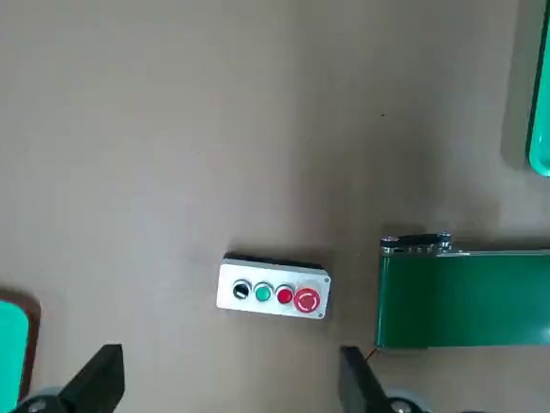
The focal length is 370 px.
Lateral shift needed to align the end effector with the box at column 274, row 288? Answer in a sentence.
Answer:
Lining my fingers up with the box takes a sideways move of 3.3 centimetres right.
Advance the TCP 80 centimetres along its approach direction: would it remain short of the box? Write 1 for yes and 0 for no.
Answer:
0
